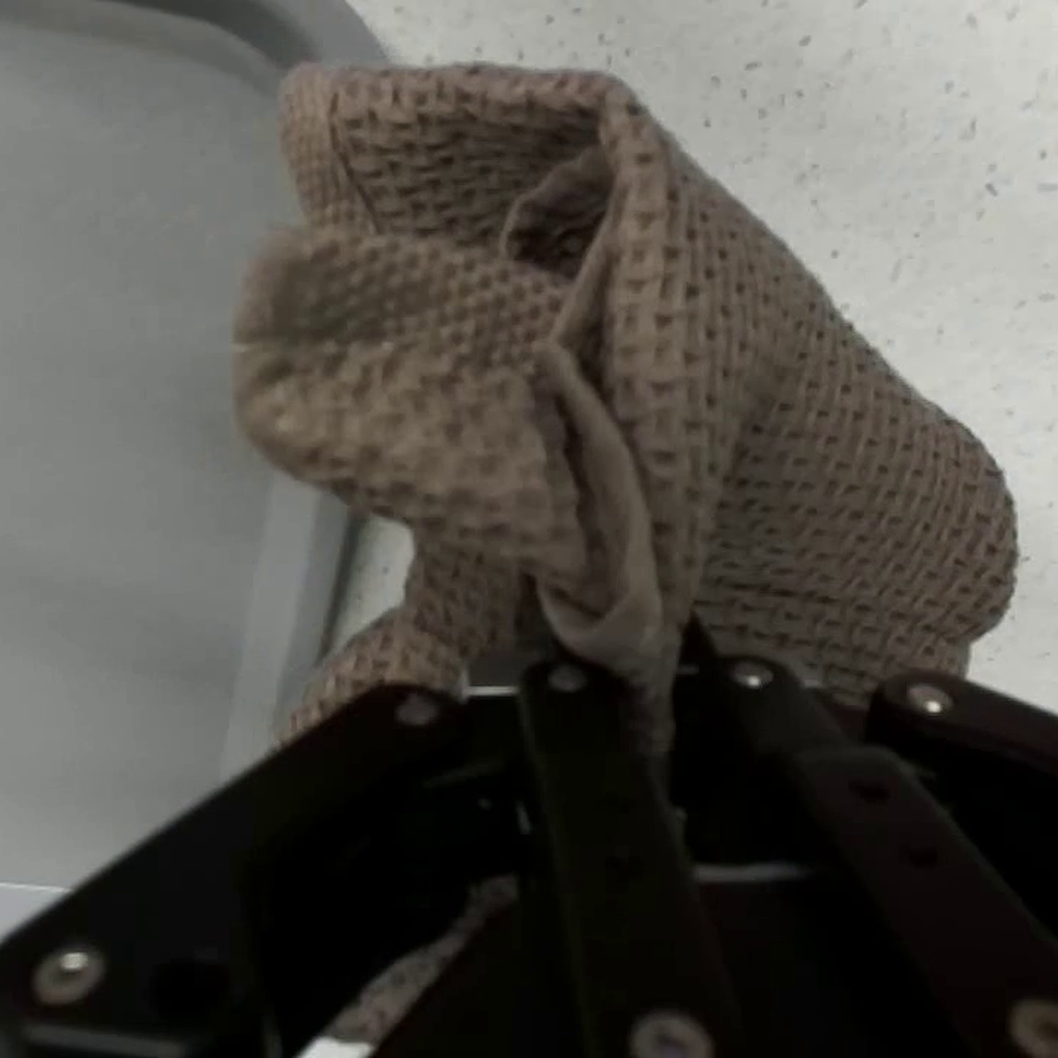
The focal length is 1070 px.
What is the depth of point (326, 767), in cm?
10.9
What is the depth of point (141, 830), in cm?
34.0
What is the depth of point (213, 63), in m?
0.24
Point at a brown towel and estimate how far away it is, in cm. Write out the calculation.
Location: (553, 362)
Opposite edges: (614, 670), (644, 111)
Size in pixels = √((644 - 614)² + (670 - 111)²) = 560 px
Real size ≈ 6.8 cm
Depth = focal length × real size / size in pixels = 1070 × 6.8 / 560 = 13.0 cm
